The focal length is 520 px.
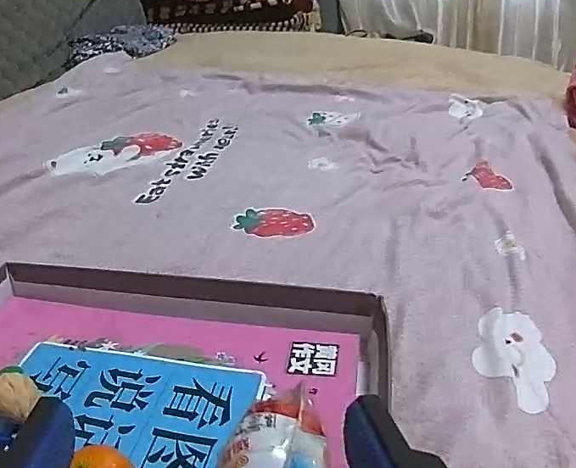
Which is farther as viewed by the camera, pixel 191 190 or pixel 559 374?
pixel 191 190

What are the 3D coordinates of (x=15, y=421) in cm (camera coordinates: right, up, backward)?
(-15.3, -10.7, -25.3)

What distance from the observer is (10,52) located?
108.9cm

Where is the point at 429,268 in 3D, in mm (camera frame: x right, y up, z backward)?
(123, -28, -439)

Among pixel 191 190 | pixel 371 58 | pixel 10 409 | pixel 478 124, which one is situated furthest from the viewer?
pixel 371 58

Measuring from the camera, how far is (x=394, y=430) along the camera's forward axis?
102 mm

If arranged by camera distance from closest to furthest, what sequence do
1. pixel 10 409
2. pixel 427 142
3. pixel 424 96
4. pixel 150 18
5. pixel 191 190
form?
pixel 10 409, pixel 191 190, pixel 427 142, pixel 424 96, pixel 150 18

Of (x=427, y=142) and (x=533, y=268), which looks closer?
(x=533, y=268)

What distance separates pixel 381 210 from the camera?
1.755 feet

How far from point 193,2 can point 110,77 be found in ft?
3.254

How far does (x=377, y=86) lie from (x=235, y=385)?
735mm

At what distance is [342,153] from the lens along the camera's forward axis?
656 mm

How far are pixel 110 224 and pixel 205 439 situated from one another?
295 mm

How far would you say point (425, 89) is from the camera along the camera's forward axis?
37.30 inches

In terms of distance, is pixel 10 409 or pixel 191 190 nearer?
pixel 10 409

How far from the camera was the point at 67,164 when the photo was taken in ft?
2.020

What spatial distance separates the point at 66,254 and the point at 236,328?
0.195 meters

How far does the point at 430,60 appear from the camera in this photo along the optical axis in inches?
51.17

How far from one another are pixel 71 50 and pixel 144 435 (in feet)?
4.420

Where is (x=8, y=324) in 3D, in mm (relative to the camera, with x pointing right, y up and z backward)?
(-215, -69, -358)

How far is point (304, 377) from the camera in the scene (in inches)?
12.46

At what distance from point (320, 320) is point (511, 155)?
0.447 meters

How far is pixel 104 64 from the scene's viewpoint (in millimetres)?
1033
